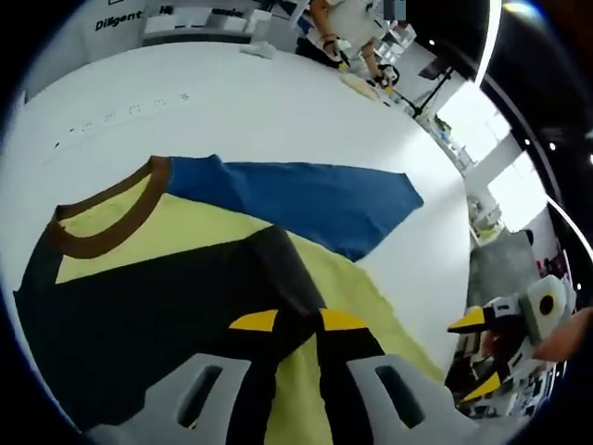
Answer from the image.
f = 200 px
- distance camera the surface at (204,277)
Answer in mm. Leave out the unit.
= 124
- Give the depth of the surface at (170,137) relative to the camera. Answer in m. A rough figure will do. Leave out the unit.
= 0.18
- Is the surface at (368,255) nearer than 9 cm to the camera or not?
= No
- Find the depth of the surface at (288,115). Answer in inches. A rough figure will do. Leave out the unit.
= 12
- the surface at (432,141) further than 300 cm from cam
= No
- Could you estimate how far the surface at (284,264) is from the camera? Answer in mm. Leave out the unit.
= 150
